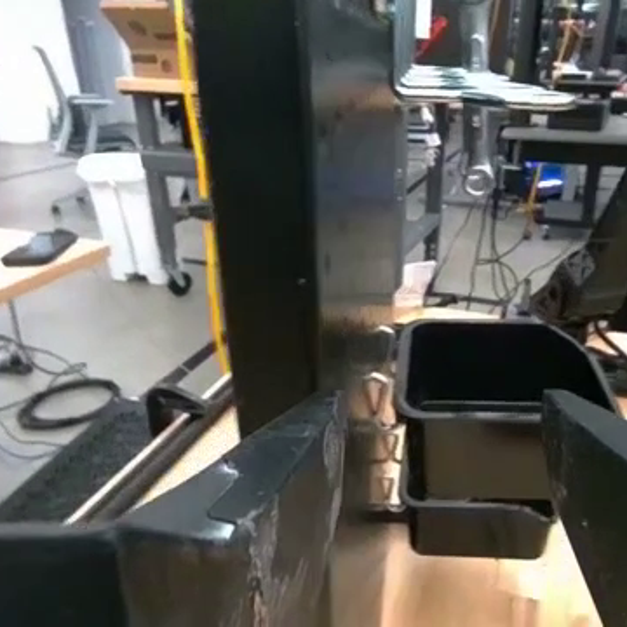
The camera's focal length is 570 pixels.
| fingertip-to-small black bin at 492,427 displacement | right by 4.1 centimetres, down by 10.8 centimetres and forward by 17.6 centimetres |
